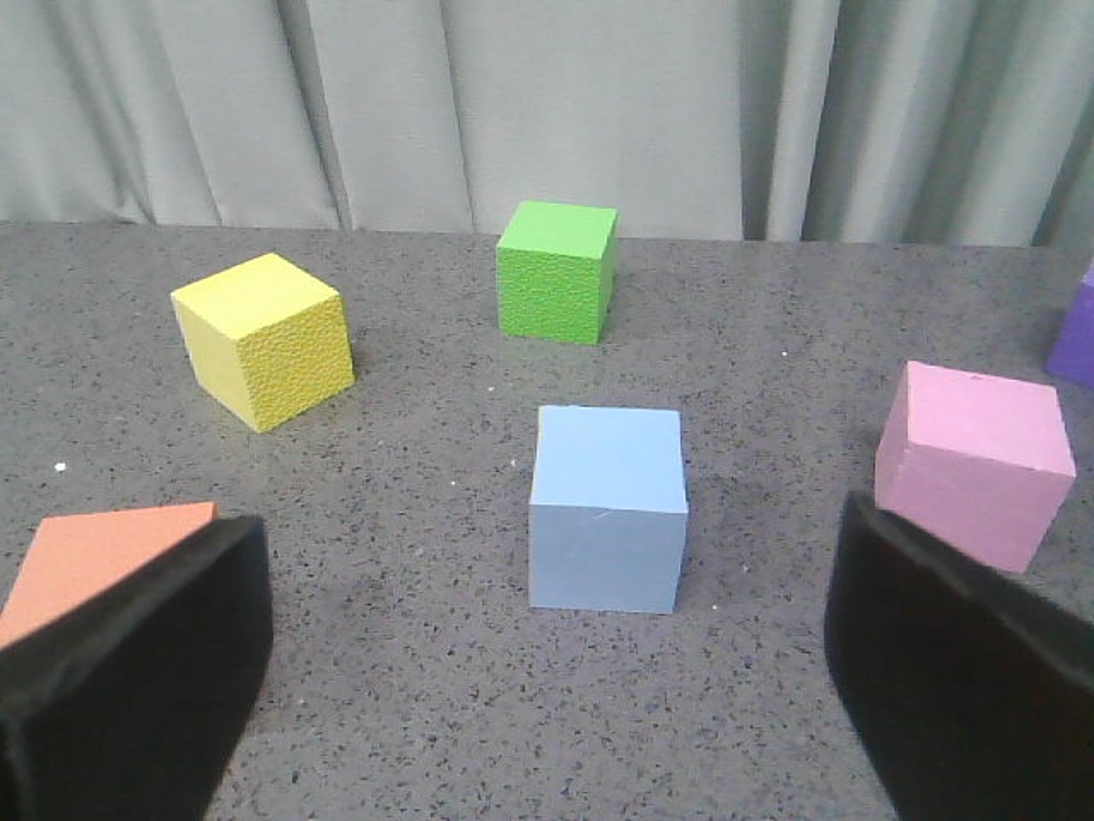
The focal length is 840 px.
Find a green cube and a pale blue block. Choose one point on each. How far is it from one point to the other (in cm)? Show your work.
Green cube: at (556, 248), depth ~ 46.9 cm
Pale blue block: at (609, 500), depth ~ 31.5 cm
Gap in the image plane ~ 11.9 cm
Depth gap = 46.9 - 31.5 = 15.4 cm
Distance = sqrt(gap in the image plane**2 + depth gap**2) = sqrt(11.9**2 + 15.4**2) = 19.5 cm
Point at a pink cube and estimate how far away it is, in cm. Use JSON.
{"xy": [975, 466], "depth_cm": 34.0}
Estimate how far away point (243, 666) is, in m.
0.092
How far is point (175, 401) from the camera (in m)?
0.456
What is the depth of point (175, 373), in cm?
47.5
